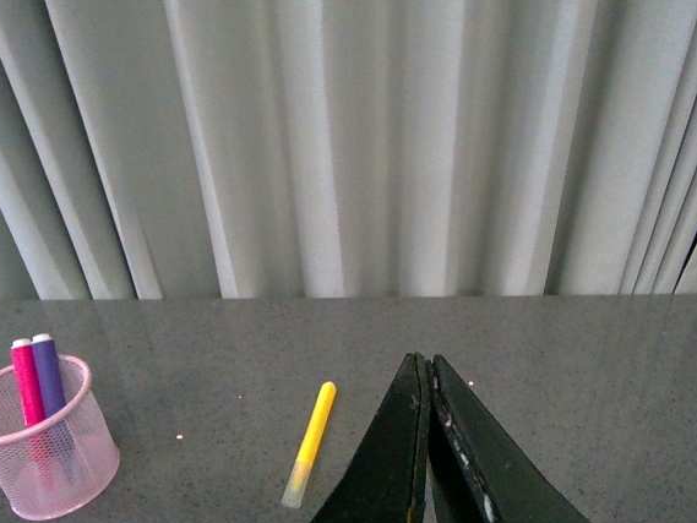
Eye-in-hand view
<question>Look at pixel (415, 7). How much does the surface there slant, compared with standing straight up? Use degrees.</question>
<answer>3 deg</answer>
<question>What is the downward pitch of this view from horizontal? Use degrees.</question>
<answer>28 deg</answer>
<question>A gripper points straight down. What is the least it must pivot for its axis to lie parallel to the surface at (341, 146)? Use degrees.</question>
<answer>2 deg</answer>
